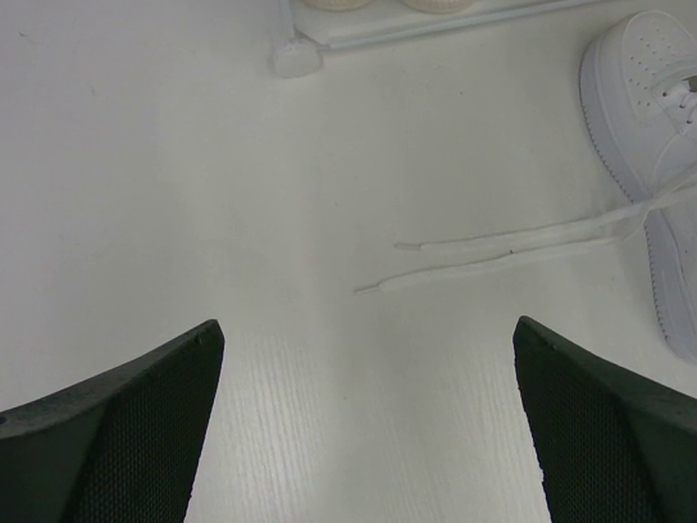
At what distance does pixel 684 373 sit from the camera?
0.371m

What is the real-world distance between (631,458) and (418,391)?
300 mm

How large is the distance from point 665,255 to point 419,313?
0.187m

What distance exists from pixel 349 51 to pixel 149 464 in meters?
0.387

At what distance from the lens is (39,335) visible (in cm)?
38.1

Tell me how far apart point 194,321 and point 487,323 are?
222mm

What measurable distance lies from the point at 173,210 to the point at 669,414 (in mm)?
377

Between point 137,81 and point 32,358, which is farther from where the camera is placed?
point 137,81

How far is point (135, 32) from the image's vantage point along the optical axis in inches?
16.71

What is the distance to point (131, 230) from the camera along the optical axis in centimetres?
39.5

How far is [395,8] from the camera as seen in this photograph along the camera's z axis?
410 mm

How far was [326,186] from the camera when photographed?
399 mm

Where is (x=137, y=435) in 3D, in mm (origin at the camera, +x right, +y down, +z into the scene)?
(-40, 33, 97)

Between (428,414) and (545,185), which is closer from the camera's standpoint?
(428,414)

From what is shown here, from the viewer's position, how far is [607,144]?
38.6cm

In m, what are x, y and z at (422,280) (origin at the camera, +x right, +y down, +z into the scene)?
(0.057, 0.014, 0.386)

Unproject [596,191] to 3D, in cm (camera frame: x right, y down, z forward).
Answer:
(20.1, -5.6, 39.7)

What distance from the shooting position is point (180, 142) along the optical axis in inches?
16.02

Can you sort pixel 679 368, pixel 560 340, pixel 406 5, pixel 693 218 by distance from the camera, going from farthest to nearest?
1. pixel 406 5
2. pixel 679 368
3. pixel 693 218
4. pixel 560 340

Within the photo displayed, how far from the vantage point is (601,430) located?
0.089 meters

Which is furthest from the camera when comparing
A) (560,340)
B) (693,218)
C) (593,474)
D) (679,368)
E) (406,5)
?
(406,5)

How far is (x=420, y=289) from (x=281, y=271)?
108 millimetres

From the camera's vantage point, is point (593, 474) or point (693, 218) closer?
point (593, 474)
